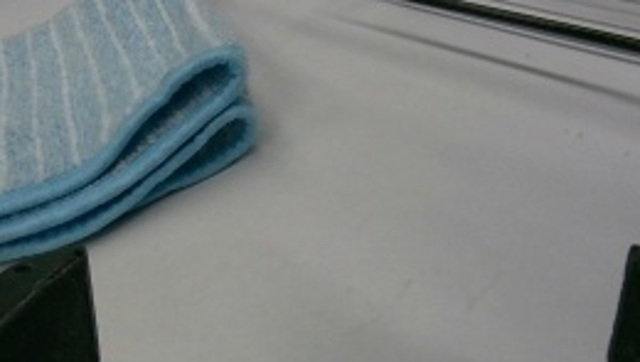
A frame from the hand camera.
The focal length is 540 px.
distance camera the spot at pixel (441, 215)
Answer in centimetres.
17.2 cm.

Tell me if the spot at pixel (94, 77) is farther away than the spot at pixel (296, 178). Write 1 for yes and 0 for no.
1

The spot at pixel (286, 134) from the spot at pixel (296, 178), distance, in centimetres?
2.5 cm.

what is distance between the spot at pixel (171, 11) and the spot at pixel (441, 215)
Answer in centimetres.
14.9 cm.

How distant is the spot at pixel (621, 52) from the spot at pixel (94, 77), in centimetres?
21.0 cm.

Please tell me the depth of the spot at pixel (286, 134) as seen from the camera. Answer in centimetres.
21.2 cm.

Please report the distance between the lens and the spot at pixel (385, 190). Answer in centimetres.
18.3 cm.

